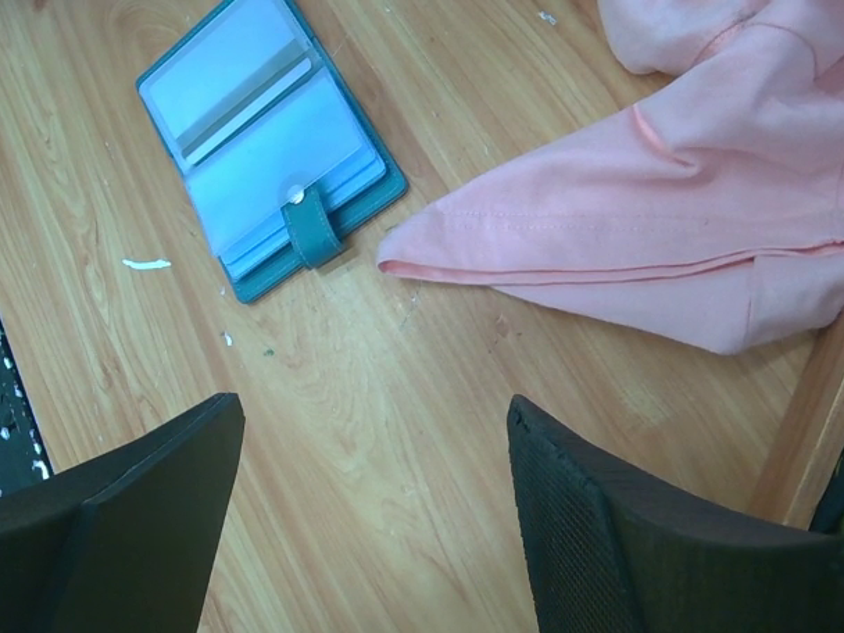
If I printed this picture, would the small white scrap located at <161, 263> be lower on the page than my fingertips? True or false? false
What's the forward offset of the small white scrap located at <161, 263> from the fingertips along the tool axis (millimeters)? about 160 millimeters
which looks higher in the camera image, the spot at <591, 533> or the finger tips the finger tips
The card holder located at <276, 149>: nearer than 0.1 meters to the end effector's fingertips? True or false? false
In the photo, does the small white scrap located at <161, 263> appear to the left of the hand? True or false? true
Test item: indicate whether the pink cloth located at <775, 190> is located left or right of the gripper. right
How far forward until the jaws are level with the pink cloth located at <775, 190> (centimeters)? about 10.4 centimeters
